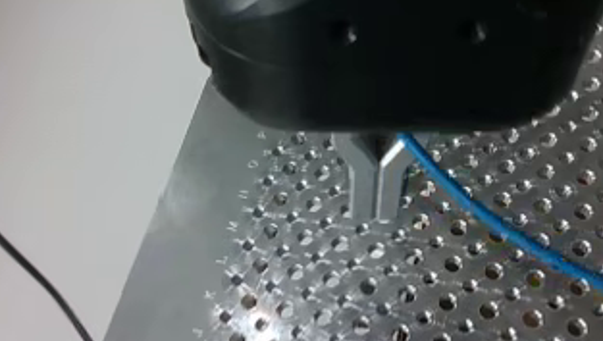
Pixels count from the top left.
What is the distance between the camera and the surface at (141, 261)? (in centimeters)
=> 33.8
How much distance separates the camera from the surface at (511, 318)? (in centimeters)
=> 28.1
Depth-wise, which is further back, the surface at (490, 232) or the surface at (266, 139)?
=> surface at (266, 139)
